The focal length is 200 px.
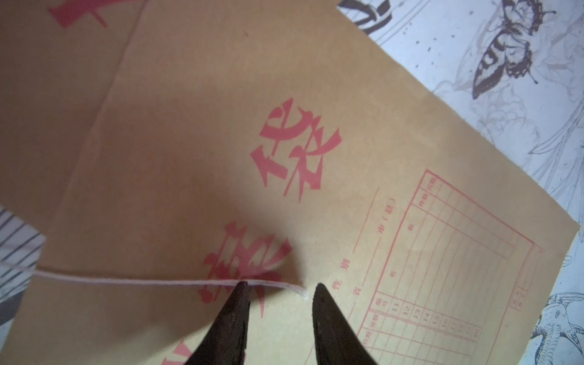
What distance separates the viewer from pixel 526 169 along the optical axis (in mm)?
160

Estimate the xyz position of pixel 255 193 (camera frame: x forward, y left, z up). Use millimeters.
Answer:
(96, 13, -7)

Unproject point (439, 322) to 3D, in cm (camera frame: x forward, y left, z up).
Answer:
(15.1, -11.6, -9.9)

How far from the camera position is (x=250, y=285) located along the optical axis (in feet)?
0.333

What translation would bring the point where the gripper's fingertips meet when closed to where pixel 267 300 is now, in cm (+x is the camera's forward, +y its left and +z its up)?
(1.1, 0.8, -0.9)

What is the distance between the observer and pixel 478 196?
0.481 ft

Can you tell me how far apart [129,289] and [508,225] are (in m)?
0.254

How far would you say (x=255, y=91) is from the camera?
0.090m

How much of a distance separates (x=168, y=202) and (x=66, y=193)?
0.034m

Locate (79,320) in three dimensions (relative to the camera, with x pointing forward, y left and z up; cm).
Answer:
(8.2, 8.1, -5.3)

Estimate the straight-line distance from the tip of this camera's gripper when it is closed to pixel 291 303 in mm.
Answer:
22

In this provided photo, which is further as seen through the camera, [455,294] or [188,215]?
[455,294]

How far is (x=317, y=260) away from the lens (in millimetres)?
113

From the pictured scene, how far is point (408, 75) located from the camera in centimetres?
11.5

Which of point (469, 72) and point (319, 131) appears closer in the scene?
point (319, 131)

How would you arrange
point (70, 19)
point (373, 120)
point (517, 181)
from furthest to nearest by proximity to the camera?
point (517, 181) → point (373, 120) → point (70, 19)

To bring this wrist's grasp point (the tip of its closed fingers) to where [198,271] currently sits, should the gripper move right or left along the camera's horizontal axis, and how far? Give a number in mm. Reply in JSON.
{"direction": "left", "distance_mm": 38}

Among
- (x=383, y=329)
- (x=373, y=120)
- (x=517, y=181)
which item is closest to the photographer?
(x=373, y=120)

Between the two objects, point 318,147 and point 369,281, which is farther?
point 369,281

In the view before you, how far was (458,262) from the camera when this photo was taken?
0.149 metres

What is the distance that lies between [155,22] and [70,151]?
0.176 feet

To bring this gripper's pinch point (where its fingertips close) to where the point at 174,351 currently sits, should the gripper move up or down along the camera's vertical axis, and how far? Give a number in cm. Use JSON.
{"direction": "down", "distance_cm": 2.5}

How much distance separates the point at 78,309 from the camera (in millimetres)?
81

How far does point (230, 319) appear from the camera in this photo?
7.1cm

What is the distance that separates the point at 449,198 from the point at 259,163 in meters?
0.131

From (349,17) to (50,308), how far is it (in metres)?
0.173
